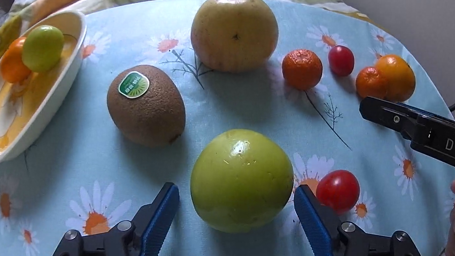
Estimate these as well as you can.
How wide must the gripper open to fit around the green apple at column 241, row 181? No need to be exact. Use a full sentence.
For the green apple at column 241, row 181, the width is 46 mm.
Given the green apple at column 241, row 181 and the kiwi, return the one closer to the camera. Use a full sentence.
Between the green apple at column 241, row 181 and the kiwi, the one closer to the camera is the green apple.
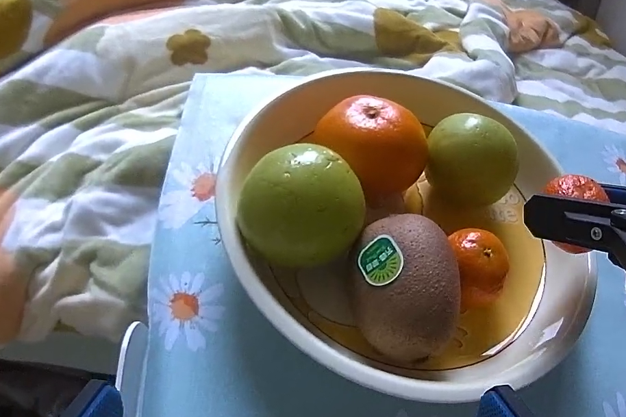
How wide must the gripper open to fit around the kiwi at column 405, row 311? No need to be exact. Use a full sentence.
For the kiwi at column 405, row 311, the width is 45 mm.
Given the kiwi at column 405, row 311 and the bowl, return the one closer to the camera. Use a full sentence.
Between the kiwi at column 405, row 311 and the bowl, the one closer to the camera is the kiwi.
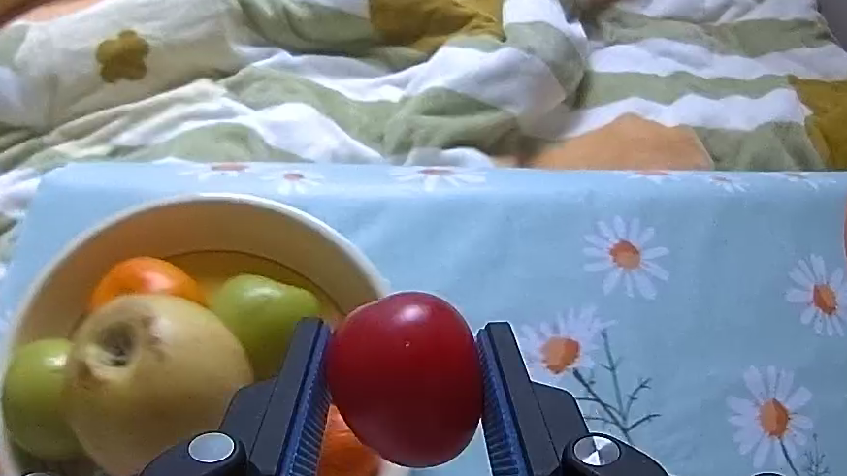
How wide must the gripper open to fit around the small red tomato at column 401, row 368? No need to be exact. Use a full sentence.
For the small red tomato at column 401, row 368, the width is 27 mm.
